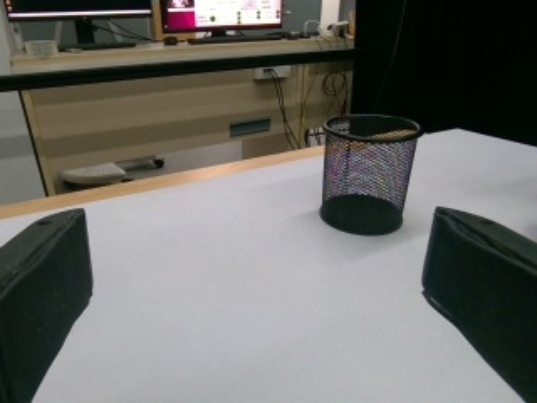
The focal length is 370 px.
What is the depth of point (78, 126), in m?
1.39
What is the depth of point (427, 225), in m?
0.36
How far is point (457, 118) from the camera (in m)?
1.44
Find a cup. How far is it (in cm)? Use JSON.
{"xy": [371, 140], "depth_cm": 31.2}
